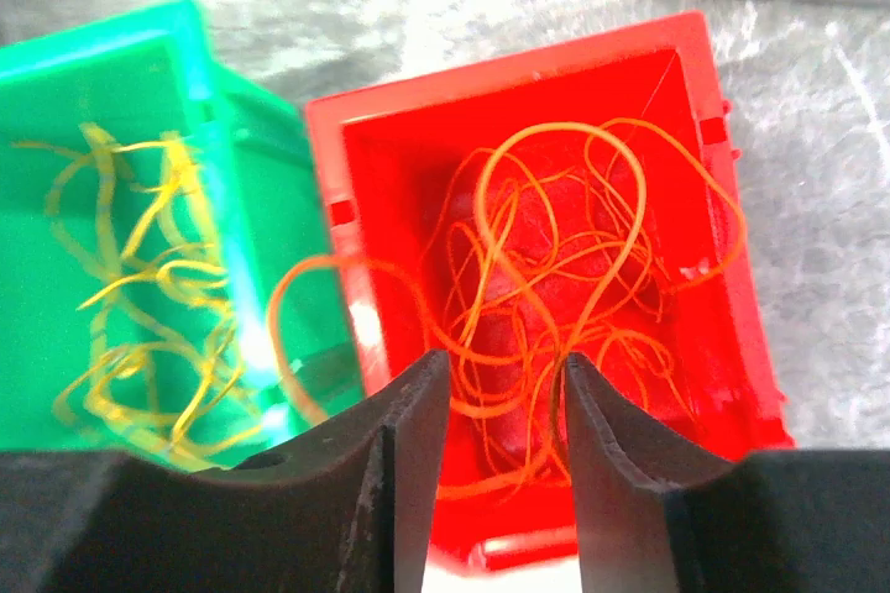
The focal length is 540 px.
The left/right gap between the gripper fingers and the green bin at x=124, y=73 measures 124 millimeters to the left.
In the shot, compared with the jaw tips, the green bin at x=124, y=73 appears higher.
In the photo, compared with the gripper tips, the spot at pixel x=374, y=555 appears lower.
